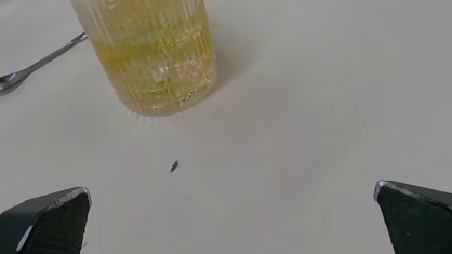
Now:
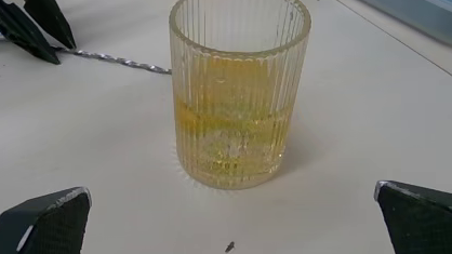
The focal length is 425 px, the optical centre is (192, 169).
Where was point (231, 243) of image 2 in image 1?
[176, 162]
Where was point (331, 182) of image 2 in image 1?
[270, 83]
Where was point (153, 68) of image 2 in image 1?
hidden
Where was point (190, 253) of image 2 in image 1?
[143, 181]
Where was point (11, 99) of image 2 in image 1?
out of view
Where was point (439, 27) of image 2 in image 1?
out of view
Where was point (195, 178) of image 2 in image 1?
[139, 113]
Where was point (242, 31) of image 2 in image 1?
out of view
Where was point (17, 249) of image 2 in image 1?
on the gripper
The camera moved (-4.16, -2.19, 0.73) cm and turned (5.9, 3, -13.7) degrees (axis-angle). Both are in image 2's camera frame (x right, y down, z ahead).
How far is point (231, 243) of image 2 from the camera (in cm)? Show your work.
Match in image 1: (176, 162)
Lens distortion: small
Without the rotation = (176, 162) rotated by (-5.9, -3, 13.7) degrees = (151, 199)
Disparity in x = 151 - 231 = -80 px
Pixels from centre = 151 - 192 = -41 px
Depth = (focal length * move right - pixels from centre * move ahead) / disparity = (425 * (-4.16) - (-41) * 0.73) / (-80) = (-1768 - (-29.93)) / (-80) = -1738.07 / (-80) = 21.7 cm
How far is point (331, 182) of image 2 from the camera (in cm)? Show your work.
Match in image 1: (270, 83)
Lens distortion: small
Without the rotation = (270, 83) rotated by (-5.9, -3, 13.7) degrees = (259, 146)
Disparity in x = 259 - 331 = -72 px
Pixels from centre = 259 - 192 = 67 px
Depth = (focal length * move right - pixels from centre * move ahead) / disparity = (425 * (-4.16) - 67 * 0.73) / (-72) = (-1768 - 48.91) / (-72) = -1816.91 / (-72) = 25.2 cm
